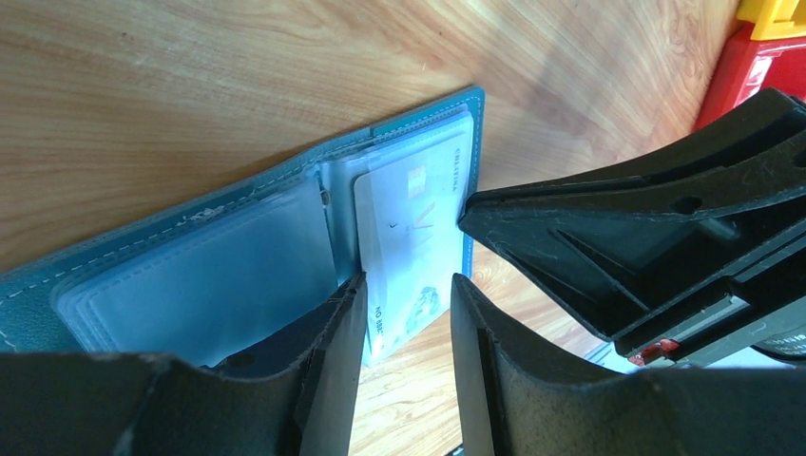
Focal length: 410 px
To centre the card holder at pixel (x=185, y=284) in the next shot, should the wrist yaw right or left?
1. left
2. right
1
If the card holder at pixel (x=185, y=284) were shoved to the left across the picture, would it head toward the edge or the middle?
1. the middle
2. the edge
2
